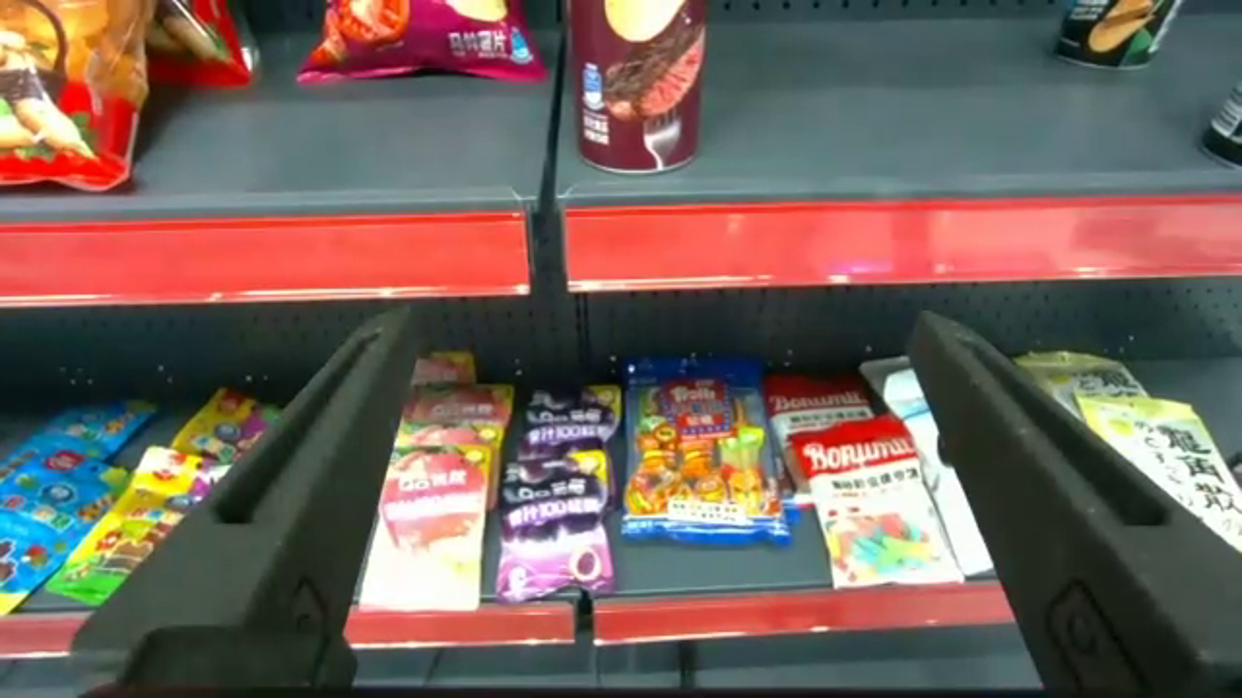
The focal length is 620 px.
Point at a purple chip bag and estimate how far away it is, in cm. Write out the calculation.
Location: (554, 497)
Endpoints: (503, 533), (601, 526)
Size in pixels = √((601 − 503)² + (533 − 526)²) = 98 px
Real size ≈ 9.7 cm
Depth = focal length × real size ÷ size in pixels = 620 × 9.7 ÷ 98 = 61.4 cm
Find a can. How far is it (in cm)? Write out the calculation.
Location: (635, 37)
Endpoints: (577, 86), (699, 86)
Size in pixels = 699 − 577 = 122 px
Real size ≈ 5.9 cm
Depth = focal length × real size ÷ size in pixels = 620 × 5.9 ÷ 122 = 30.0 cm
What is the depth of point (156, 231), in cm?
29.5
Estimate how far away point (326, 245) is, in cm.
29.6
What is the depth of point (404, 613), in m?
0.57
